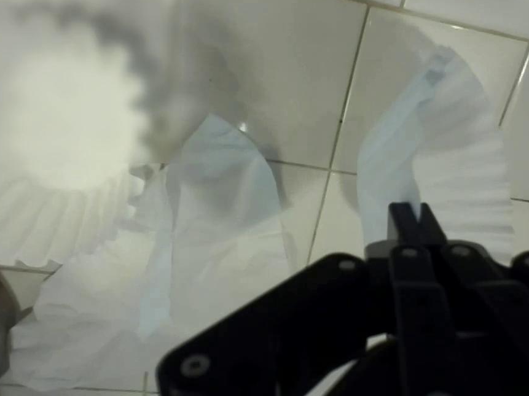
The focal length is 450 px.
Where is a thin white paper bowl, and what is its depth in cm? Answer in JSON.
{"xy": [41, 123], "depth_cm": 28.6}
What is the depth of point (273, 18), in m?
0.278
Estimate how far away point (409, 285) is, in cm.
10.4
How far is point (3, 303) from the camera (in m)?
0.316
